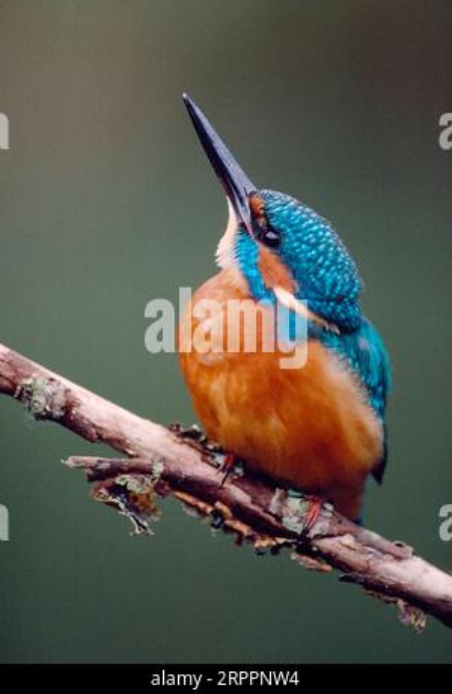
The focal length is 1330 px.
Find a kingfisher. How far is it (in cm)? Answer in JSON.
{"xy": [336, 340], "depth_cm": 37.2}
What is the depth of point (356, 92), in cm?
40.9
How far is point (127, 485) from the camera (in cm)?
35.6
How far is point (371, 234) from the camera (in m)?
0.403
